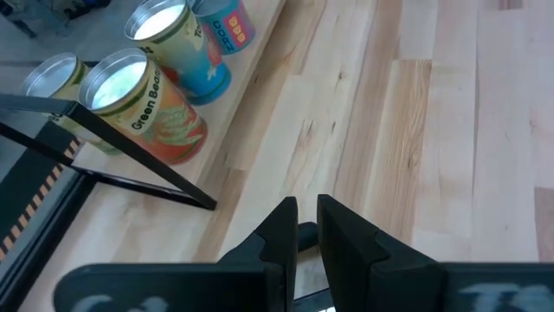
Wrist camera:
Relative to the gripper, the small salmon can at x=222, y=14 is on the left.
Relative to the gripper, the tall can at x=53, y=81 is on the left.
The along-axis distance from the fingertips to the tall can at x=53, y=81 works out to 7.1 inches.
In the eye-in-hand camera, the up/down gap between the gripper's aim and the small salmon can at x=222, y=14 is 4.0 inches up.
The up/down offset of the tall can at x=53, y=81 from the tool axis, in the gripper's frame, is 1.3 inches up.
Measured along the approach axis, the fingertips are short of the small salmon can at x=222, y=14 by 10.4 inches.
